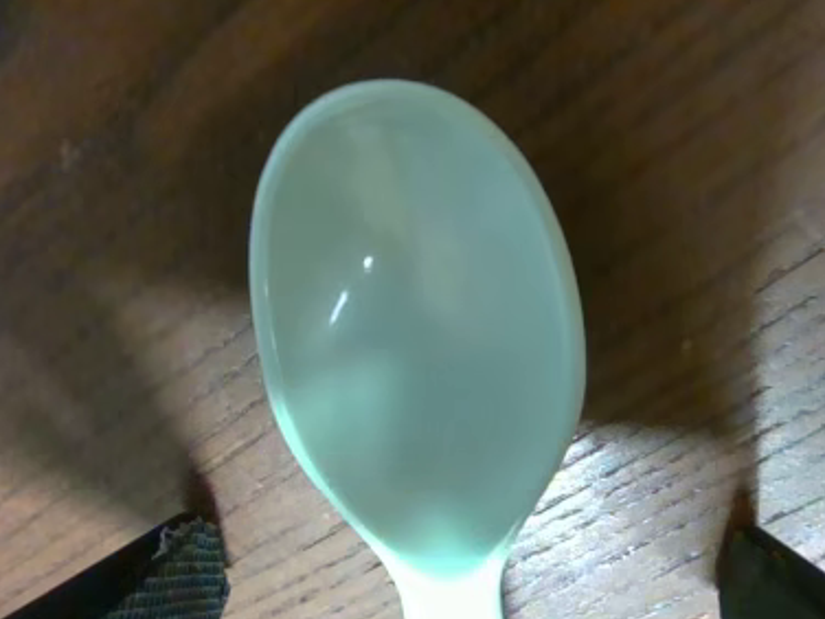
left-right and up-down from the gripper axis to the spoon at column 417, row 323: left by 0.004m / up by 0.041m
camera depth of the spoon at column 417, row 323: 0.072m
